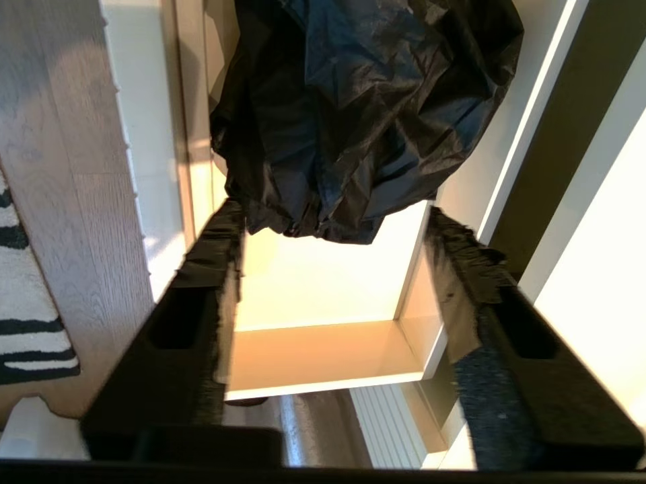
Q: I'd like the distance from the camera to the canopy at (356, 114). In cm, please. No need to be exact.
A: 21
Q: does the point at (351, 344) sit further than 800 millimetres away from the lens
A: No
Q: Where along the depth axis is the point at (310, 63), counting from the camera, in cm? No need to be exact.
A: 20
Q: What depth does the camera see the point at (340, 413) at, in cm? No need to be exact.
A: 80
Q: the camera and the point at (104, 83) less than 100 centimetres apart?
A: Yes
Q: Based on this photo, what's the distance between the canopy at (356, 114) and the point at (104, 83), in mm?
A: 442
